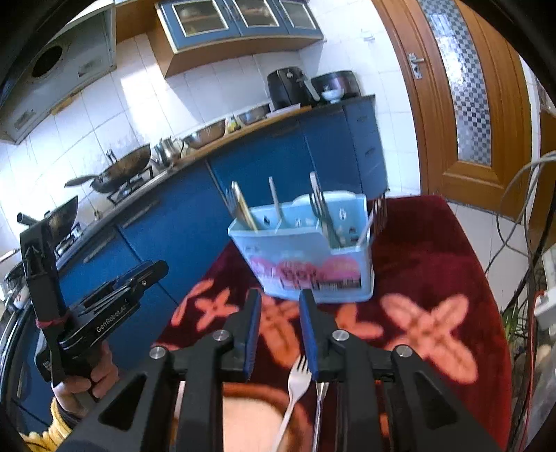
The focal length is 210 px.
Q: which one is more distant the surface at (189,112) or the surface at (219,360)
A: The surface at (189,112)
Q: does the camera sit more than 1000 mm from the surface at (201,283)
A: No
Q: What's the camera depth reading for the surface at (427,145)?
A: Around 1077 mm
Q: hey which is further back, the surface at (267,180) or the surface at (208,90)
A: The surface at (208,90)
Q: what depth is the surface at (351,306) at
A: Around 289 mm
